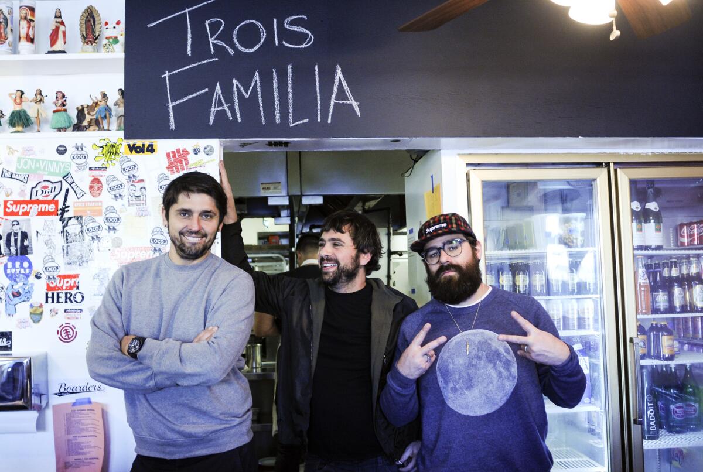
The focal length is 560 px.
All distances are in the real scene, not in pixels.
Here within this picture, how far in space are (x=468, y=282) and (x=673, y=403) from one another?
6.73 feet

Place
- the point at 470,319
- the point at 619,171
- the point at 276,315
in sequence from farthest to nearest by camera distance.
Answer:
1. the point at 619,171
2. the point at 276,315
3. the point at 470,319

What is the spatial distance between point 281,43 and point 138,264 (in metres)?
1.30

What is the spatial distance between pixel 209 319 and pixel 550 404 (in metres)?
2.23

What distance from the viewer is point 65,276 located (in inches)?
104

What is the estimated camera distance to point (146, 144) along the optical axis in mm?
2672

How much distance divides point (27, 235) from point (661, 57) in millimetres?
3333

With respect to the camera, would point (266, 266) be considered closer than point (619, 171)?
No

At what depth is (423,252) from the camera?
91.9 inches

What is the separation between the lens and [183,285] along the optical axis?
208 cm

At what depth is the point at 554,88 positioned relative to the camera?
289cm

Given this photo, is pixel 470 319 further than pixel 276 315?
No

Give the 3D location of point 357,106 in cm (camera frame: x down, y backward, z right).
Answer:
(-63, -275, 3)

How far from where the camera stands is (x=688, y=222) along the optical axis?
3477 mm

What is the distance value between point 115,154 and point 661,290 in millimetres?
3150

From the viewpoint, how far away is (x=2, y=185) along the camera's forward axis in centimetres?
266

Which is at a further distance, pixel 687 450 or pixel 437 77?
pixel 687 450

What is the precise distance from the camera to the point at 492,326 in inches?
83.4

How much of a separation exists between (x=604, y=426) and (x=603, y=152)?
5.03 feet

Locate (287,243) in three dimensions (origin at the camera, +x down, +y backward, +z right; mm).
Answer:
(97, -7406, -847)

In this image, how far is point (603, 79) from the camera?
293cm

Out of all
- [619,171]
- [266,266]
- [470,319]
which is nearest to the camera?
[470,319]

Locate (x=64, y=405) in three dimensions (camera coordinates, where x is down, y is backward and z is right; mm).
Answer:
(782, -2586, -1323)
